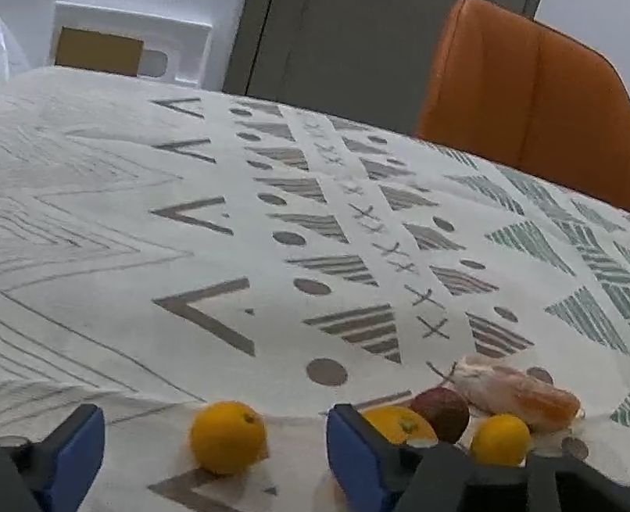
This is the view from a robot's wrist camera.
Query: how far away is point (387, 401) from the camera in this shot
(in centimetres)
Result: 24.1
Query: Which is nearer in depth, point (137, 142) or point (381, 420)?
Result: point (381, 420)
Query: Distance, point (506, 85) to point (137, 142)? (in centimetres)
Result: 61.6
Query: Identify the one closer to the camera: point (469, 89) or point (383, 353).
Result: point (383, 353)
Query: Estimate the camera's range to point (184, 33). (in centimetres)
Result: 153.7
